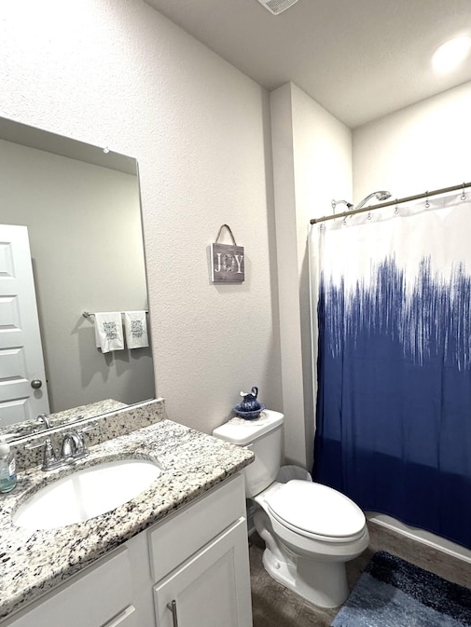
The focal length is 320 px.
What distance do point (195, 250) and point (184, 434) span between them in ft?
2.78

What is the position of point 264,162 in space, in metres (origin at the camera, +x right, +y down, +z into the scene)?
(0.17, -0.89, 1.95)

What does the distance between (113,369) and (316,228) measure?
56.4 inches

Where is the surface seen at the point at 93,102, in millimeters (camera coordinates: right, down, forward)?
(-530, -780, 1233)

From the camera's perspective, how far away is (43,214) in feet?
3.67

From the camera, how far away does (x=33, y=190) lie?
1101mm

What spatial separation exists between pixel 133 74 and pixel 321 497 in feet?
6.72

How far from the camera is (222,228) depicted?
1.69 m

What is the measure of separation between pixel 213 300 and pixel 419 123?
1.81 metres

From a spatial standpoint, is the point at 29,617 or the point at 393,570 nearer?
the point at 29,617

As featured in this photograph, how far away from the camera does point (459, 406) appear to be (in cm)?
155

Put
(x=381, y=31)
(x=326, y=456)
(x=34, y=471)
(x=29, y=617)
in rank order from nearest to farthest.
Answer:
(x=29, y=617), (x=34, y=471), (x=381, y=31), (x=326, y=456)

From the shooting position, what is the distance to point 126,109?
52.2 inches

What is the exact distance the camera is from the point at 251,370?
1.84 metres

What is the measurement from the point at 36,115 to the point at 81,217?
1.10ft

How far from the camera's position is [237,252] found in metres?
1.74

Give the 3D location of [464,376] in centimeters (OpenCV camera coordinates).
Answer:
(111, 31, 152)

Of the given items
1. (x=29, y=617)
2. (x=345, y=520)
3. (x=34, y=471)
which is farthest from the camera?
(x=345, y=520)

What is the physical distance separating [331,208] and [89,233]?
161 cm

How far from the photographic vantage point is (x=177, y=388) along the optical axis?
1462 millimetres

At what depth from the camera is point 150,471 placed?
1.03m

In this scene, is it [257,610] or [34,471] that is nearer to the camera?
[34,471]

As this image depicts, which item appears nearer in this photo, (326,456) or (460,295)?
(460,295)
